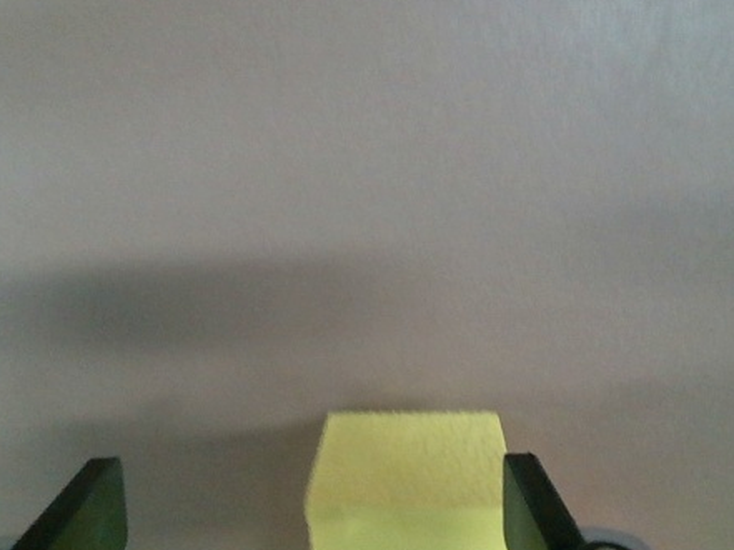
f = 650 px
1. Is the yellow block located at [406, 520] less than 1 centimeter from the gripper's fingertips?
no
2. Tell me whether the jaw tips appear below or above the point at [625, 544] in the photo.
above
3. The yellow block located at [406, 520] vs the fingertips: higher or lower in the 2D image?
lower
